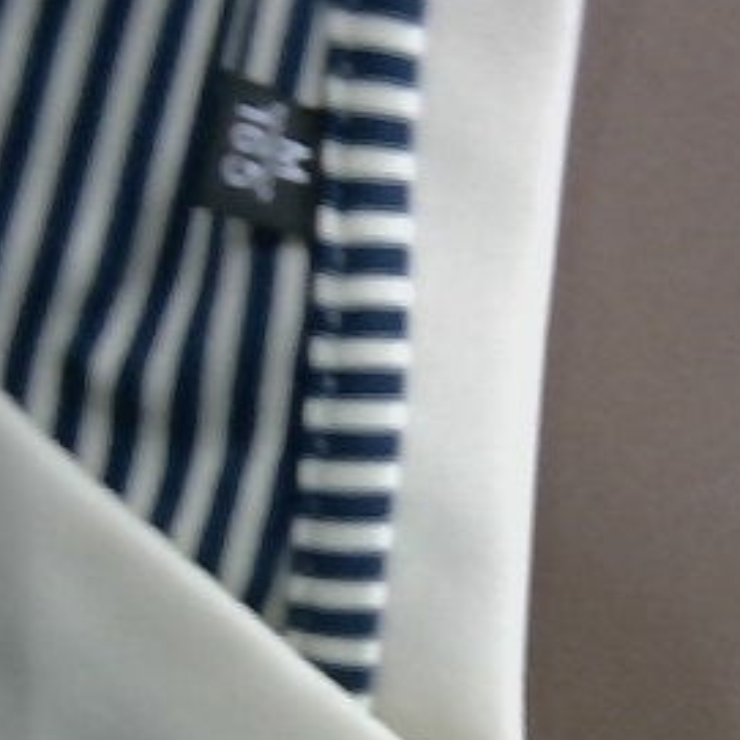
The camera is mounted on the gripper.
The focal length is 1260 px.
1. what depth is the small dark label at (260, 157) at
0.130 m
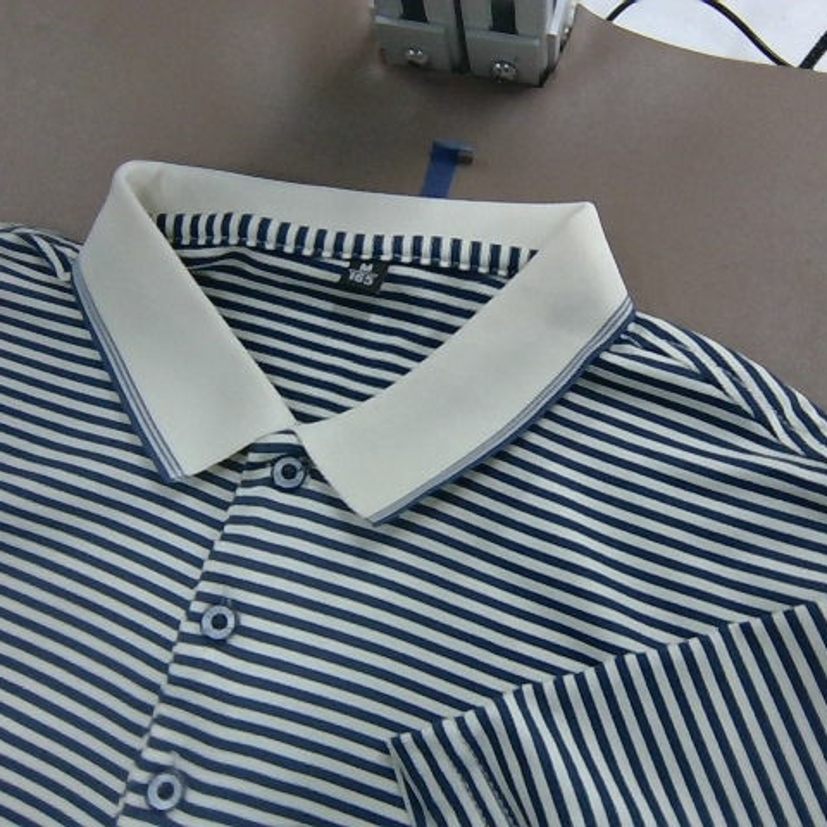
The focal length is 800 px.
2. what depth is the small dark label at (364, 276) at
0.271 m
